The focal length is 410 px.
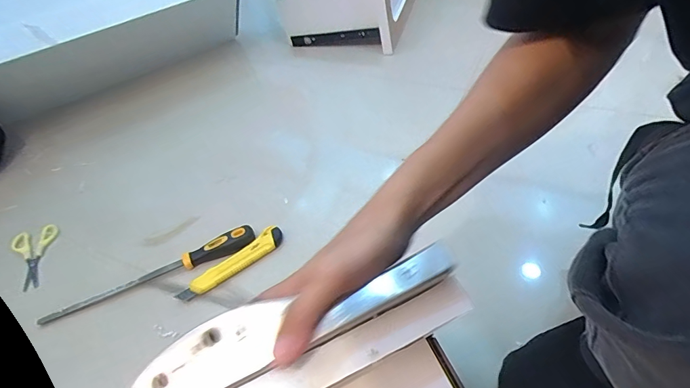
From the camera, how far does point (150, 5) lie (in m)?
0.82

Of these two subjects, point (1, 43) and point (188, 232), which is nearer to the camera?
point (188, 232)

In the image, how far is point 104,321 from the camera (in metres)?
0.54

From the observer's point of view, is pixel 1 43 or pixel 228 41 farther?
pixel 228 41

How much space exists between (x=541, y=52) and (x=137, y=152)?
72.8 cm

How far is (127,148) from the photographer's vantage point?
0.80 metres

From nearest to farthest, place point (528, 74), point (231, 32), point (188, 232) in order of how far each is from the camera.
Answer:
1. point (528, 74)
2. point (188, 232)
3. point (231, 32)

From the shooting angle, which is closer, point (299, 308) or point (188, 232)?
point (299, 308)

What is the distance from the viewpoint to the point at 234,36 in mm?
1104

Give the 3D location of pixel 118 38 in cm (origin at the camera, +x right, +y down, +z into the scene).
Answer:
(-46.1, -31.7, 83.3)

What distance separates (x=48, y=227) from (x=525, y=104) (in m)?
0.74

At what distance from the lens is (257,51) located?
1058mm

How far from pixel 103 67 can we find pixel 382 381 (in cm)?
95.8

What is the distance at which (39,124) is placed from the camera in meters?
0.93

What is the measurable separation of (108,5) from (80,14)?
53mm

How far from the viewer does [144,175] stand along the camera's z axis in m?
0.75

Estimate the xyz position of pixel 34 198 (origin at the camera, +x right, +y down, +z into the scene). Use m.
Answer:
(-0.556, 0.009, 0.732)

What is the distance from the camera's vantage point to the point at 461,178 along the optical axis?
0.953 feet

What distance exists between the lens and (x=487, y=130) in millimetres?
291

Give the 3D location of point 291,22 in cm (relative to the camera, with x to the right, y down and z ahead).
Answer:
(-13.7, -43.7, 103.9)

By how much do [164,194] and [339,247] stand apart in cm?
56.8

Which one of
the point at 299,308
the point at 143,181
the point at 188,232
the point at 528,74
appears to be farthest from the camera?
the point at 143,181

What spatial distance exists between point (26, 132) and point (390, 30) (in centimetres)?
83.1
